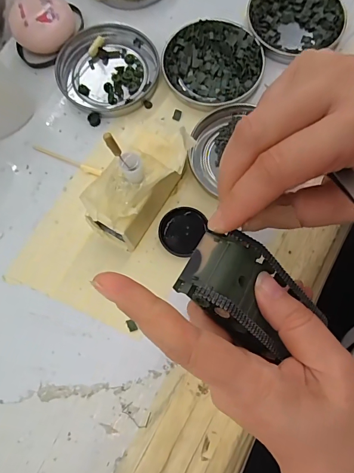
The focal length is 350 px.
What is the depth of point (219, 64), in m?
0.274
